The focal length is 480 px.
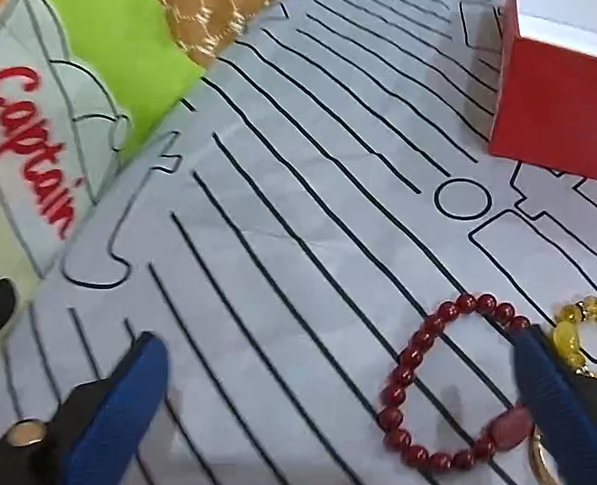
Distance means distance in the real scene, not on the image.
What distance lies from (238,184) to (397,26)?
0.569ft

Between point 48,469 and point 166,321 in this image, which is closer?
point 48,469

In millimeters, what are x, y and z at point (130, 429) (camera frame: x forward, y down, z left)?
(92, 40, 36)

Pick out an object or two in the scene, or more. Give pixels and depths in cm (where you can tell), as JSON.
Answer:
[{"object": "yellow crystal bracelet", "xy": [594, 325]}, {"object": "dark red bead bracelet", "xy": [387, 396]}, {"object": "striped grey bedsheet", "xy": [298, 239], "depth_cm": 19.2}]

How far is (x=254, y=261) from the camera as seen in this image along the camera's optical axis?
0.612 ft

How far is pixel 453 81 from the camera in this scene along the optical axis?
0.253 meters

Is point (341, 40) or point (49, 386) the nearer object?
point (49, 386)

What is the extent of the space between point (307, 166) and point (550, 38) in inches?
8.52

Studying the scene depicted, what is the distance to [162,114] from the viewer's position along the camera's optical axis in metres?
0.256

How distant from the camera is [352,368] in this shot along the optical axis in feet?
0.523

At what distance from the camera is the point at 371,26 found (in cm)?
29.6

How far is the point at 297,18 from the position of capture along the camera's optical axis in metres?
0.310

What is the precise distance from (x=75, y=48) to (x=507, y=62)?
0.631 ft

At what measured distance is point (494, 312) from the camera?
0.166 meters

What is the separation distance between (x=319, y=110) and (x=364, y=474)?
17.4 cm

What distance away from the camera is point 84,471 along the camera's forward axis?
0.072 meters

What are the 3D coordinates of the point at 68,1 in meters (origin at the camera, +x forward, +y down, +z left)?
(0.185, -0.109, 0.110)

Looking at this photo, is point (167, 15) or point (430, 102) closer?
point (430, 102)
